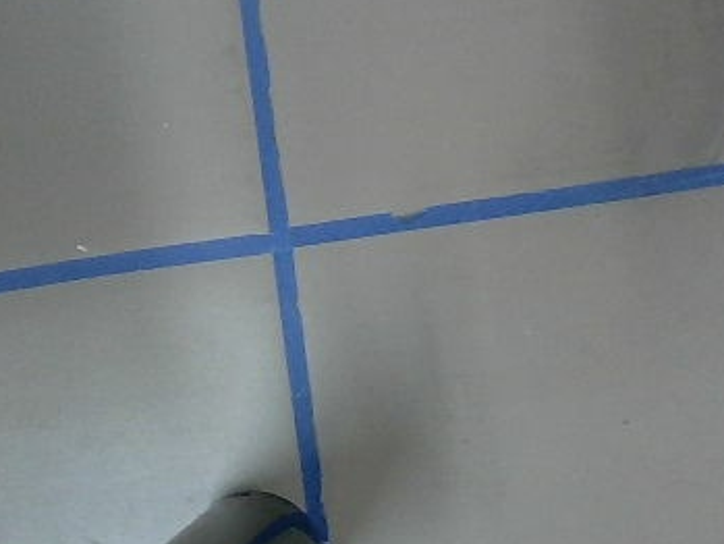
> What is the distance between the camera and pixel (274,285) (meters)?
I'd estimate 0.467 meters.
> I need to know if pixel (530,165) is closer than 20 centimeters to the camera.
No
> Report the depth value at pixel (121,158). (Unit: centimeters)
I'd say 47.1 centimeters.
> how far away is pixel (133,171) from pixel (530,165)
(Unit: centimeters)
Just about 19.0 centimeters.
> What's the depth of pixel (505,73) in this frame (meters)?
Close to 0.463 meters.
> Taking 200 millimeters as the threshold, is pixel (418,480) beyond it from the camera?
Yes
